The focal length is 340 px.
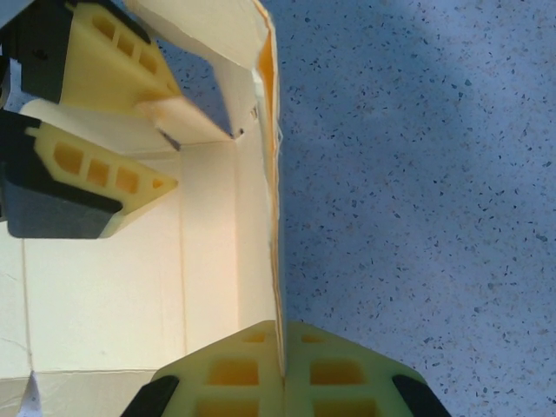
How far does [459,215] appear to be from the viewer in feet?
0.70

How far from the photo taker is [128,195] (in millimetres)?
136

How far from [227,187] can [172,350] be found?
0.11m

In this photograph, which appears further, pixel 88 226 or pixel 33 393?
pixel 33 393

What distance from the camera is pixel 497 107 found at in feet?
0.70

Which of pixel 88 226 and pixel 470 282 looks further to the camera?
pixel 470 282

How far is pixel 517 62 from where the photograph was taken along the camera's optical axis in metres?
0.21

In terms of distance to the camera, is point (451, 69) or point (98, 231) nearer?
point (98, 231)

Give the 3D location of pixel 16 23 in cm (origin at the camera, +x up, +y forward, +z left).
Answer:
(7.3, 13.2, 10.2)

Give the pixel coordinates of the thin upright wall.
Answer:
(271, 217)

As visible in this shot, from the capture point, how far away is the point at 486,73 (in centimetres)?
21.5

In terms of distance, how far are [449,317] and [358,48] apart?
0.18m

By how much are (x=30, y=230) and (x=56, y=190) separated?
34mm

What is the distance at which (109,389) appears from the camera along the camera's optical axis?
21.5 cm

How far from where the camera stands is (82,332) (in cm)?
21.5

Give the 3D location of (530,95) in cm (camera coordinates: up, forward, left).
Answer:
(7.4, 21.4, -16.0)

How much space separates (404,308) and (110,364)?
190mm

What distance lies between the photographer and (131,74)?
155 millimetres
